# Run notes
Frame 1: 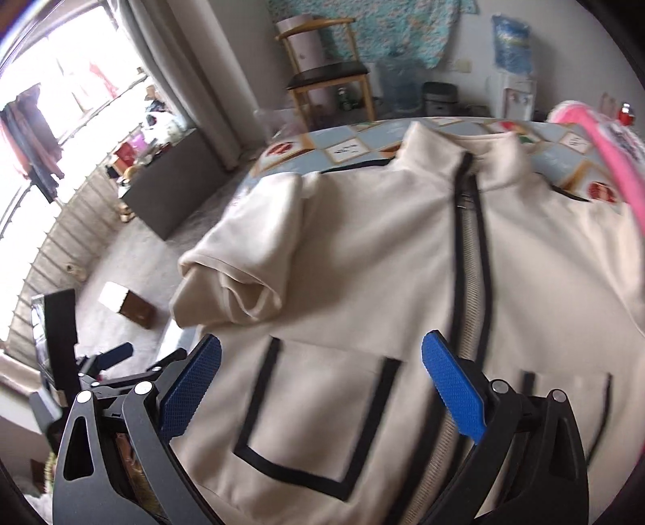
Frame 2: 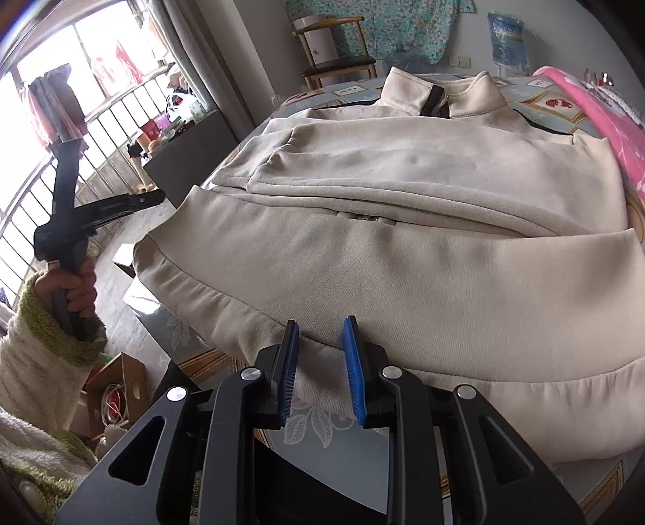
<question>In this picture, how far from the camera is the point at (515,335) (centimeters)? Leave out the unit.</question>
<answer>9.2</answer>
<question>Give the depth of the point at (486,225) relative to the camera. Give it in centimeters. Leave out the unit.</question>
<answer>13.1</answer>
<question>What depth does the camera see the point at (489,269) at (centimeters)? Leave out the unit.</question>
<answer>11.6</answer>
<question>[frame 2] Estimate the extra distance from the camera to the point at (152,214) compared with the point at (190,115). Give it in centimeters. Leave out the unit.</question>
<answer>41.7</answer>
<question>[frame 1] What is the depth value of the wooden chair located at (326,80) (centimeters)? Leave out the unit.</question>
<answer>94.0</answer>
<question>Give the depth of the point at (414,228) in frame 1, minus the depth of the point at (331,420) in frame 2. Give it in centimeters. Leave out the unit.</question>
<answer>13.3</answer>
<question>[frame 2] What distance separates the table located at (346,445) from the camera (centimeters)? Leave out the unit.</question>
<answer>10.4</answer>
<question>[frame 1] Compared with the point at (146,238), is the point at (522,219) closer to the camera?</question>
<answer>Yes</answer>
